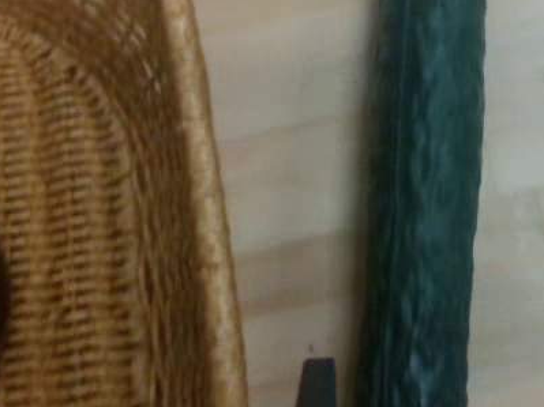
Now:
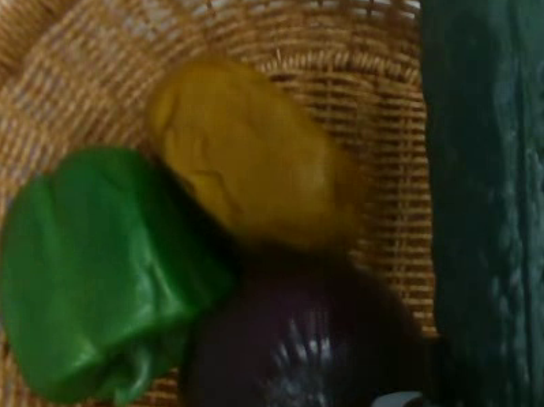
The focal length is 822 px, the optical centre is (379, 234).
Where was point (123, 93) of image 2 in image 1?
out of view
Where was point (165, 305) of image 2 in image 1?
out of view
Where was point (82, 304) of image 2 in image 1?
out of view
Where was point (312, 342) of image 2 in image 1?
out of view
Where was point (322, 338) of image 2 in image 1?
out of view
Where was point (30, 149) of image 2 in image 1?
out of view
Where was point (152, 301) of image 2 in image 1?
out of view
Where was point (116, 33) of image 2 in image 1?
out of view
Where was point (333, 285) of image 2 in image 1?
out of view
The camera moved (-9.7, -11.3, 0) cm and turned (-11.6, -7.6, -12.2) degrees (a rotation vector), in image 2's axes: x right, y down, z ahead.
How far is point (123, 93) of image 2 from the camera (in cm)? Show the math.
Match in image 1: out of view, so can't triangulate
Estimated depth ~ 33.4 cm
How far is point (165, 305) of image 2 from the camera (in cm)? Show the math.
Match in image 1: out of view, so can't triangulate
Estimated depth ~ 26.1 cm
